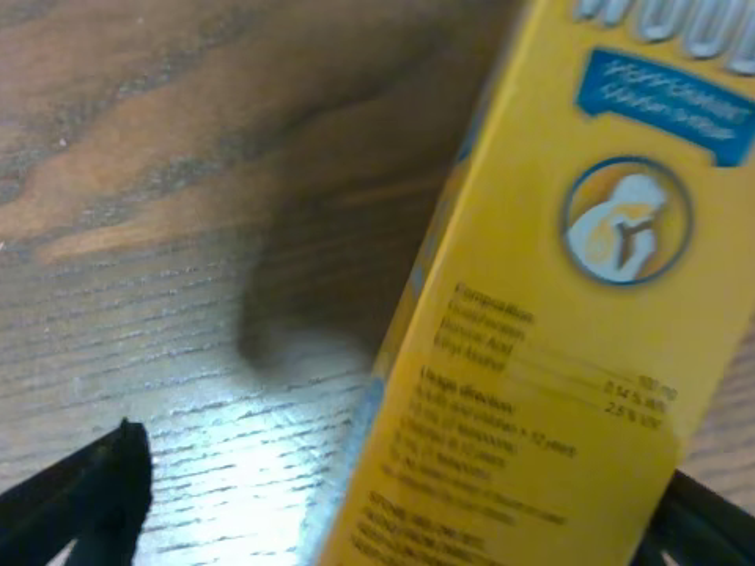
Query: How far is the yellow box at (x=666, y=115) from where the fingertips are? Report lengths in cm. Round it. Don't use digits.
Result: seven centimetres
